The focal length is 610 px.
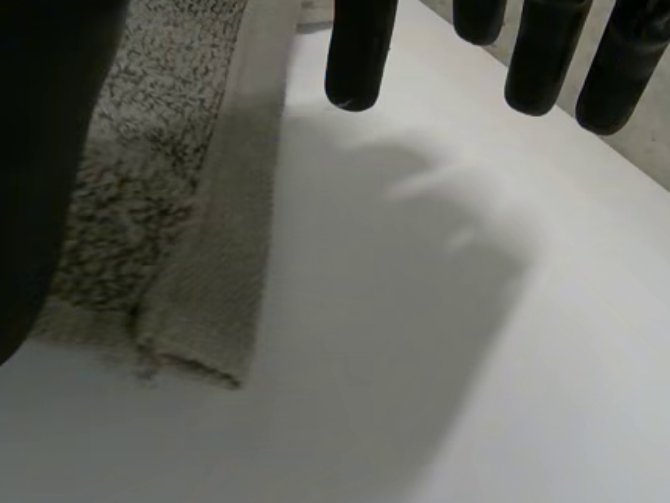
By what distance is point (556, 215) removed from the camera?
33.7 centimetres

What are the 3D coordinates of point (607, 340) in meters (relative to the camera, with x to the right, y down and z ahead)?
(0.125, 0.041, 0.274)

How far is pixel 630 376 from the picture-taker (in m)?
0.264

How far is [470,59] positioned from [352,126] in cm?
17.2

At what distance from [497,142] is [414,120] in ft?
0.196

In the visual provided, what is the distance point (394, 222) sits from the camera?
0.909 feet

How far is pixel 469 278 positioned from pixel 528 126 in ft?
0.586

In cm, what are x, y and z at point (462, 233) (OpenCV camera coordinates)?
(6.2, -0.9, 29.2)

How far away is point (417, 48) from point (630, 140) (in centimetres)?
17.5

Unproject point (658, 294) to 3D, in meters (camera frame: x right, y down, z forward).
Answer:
(0.175, 0.023, 0.321)

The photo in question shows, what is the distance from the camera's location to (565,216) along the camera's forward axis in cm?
34.0

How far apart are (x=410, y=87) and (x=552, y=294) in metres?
0.157

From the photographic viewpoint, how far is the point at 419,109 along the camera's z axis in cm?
35.5

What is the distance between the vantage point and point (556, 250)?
31.1 cm

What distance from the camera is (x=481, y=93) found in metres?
0.407

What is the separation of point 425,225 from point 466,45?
9.06 inches

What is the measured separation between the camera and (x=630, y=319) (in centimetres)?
29.3

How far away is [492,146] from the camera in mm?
362
